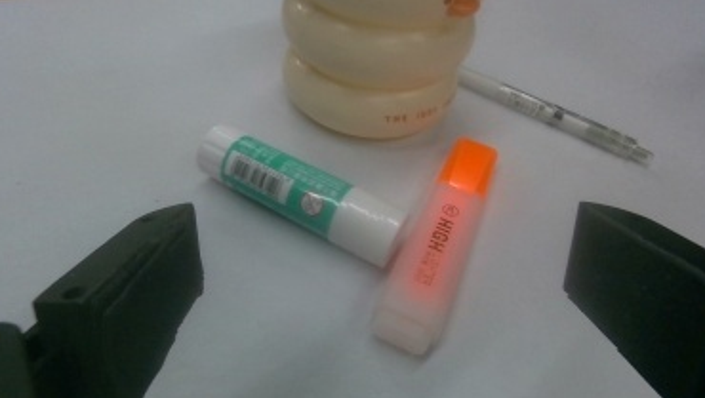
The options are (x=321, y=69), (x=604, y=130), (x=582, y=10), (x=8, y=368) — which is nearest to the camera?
(x=8, y=368)

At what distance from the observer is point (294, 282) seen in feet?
0.554

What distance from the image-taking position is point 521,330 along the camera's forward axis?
16.7cm

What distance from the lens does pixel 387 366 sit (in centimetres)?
15.1

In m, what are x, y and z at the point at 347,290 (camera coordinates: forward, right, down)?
(0.169, -0.002, 0.037)

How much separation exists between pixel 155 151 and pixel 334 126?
9.3 cm

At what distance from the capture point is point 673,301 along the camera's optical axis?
2.71 inches

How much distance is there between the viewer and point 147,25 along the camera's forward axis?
0.289 meters

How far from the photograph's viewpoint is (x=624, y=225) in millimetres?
80

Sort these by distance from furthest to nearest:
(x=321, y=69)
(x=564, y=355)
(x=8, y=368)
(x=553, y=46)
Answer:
(x=553, y=46) > (x=321, y=69) > (x=564, y=355) > (x=8, y=368)

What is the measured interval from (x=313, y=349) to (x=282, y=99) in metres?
0.153

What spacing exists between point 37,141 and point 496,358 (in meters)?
0.235

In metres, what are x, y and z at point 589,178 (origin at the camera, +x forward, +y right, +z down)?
(0.234, 0.133, -0.012)

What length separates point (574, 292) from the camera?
3.64 inches

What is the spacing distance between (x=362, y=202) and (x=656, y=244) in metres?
0.109

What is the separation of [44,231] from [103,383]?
14.6 cm

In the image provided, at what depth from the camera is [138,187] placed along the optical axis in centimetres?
19.1

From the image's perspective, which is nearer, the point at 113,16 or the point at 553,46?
the point at 113,16

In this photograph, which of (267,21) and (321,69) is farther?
(267,21)

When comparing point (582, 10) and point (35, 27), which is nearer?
point (35, 27)

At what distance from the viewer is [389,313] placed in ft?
0.503

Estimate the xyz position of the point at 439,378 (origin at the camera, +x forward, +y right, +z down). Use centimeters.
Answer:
(15.0, 3.1, 6.5)

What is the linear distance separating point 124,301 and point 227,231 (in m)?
0.119
